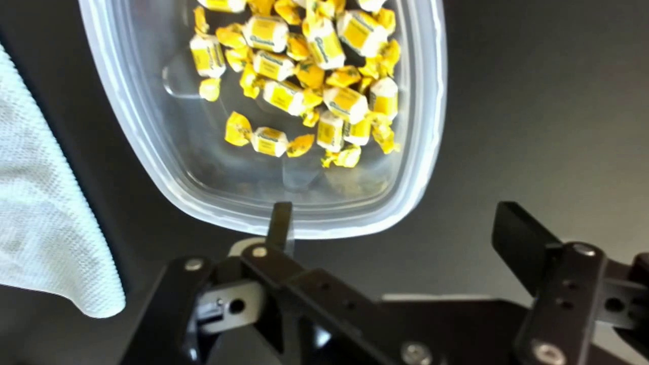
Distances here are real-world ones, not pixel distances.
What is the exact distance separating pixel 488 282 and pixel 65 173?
363mm

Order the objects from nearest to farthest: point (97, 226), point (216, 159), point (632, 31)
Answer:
point (632, 31), point (216, 159), point (97, 226)

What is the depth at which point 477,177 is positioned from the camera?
0.798 feet

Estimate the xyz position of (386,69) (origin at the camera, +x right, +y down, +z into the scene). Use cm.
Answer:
(3.3, -6.5, 20.9)

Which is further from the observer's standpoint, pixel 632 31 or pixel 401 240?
pixel 401 240

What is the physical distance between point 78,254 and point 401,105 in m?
0.35

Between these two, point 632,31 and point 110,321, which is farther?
point 110,321

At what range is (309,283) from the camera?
0.09 m

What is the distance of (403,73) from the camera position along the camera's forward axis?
20.9 cm

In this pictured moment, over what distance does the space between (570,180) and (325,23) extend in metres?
0.18

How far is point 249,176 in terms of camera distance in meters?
0.28

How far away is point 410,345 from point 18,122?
362 millimetres

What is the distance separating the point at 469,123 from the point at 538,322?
0.17 meters

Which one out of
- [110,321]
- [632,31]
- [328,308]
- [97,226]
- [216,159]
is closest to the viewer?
[328,308]

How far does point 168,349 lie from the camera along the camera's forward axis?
0.252ft

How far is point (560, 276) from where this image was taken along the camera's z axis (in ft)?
0.31

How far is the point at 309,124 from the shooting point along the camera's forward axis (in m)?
0.24

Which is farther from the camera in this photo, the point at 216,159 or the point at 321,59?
the point at 216,159

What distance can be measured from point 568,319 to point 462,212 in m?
0.19

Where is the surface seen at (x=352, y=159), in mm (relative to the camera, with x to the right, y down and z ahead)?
(17, -16, 246)

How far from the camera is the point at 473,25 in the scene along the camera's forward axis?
200mm

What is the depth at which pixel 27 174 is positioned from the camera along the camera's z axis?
13.10 inches

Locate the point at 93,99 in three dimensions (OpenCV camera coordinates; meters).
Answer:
(-0.180, -0.065, 0.287)
